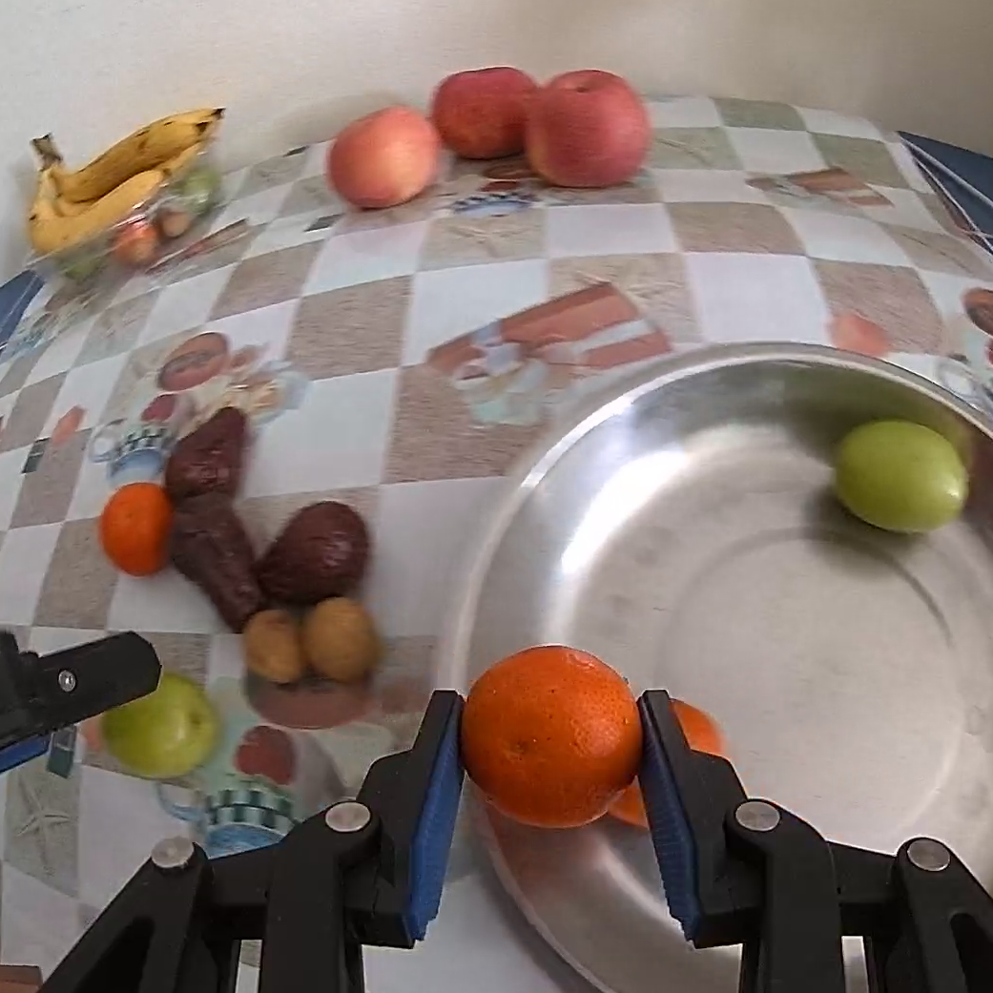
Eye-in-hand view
I'm trying to figure out the layout here. Is the metal bowl at [899, 687] on the left or the right of the orange at [548, 721] in the photo?

Right.

Is the orange at [548, 721] too wide for a parallel gripper with a 2cm stroke? Yes or no?

Yes.

Toward the orange at [548, 721]: does the metal bowl at [899, 687] go closer to the camera or farther from the camera?

Closer.

